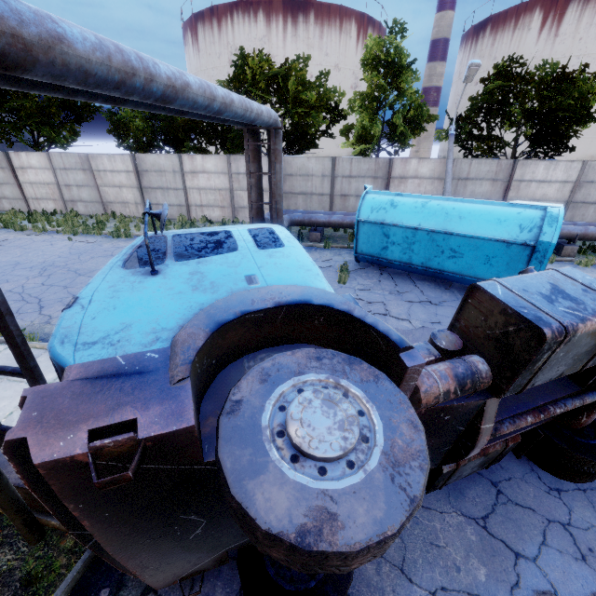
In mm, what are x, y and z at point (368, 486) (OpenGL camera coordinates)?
(367, -984, -1556)

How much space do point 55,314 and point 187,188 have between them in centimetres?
1163

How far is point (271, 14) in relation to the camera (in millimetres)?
61844

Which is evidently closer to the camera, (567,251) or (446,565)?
(446,565)

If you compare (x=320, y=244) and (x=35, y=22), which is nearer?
(x=35, y=22)

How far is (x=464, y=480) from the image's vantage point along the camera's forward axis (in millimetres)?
4289

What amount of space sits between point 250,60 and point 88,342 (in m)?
17.6

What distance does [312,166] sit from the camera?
15.8m

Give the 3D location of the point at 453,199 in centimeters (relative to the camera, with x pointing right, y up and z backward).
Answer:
(495, 312, -945)

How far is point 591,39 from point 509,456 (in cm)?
8973

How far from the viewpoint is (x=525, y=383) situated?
9.11ft

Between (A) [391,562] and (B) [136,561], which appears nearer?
(B) [136,561]

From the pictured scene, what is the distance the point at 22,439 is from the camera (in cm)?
157

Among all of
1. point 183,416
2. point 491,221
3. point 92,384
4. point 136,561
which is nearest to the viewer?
point 183,416

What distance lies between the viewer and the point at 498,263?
28.1 feet

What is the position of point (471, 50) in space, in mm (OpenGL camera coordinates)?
(43274, 61604, -74250)

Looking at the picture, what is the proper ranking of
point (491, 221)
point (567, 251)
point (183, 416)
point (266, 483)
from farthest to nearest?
1. point (567, 251)
2. point (491, 221)
3. point (183, 416)
4. point (266, 483)

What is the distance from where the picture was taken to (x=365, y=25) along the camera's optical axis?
2687 inches

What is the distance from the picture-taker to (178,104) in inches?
195

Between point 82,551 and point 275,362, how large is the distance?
12.1ft

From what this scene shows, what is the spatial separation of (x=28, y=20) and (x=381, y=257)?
9.69 metres

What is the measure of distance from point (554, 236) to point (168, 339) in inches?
369

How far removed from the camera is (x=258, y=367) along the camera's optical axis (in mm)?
2137
